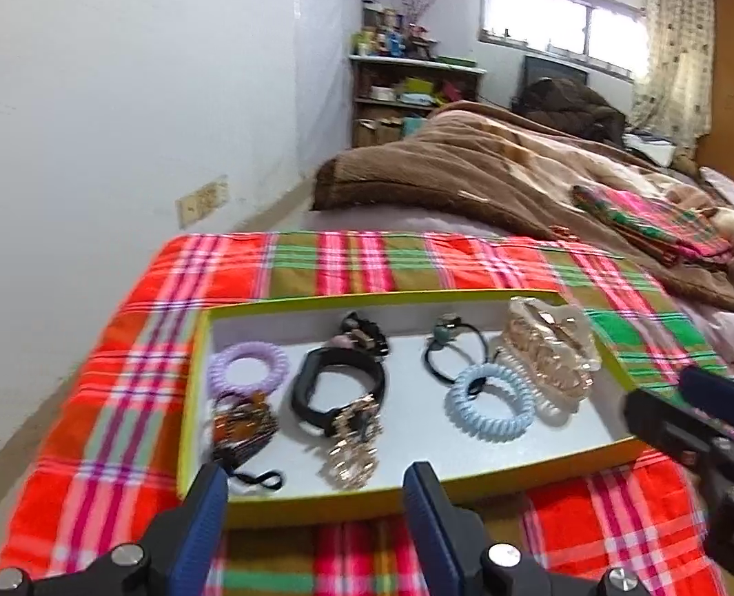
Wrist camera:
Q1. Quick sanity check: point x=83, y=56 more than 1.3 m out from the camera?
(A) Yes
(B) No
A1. (B) No

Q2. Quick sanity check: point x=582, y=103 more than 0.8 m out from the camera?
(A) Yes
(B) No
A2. (A) Yes

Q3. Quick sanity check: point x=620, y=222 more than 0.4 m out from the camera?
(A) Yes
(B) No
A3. (A) Yes

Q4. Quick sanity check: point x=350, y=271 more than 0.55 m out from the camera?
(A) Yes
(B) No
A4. (B) No

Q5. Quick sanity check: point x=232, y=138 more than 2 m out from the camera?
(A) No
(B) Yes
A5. (A) No

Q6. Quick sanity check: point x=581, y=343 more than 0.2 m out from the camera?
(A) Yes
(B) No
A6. (A) Yes

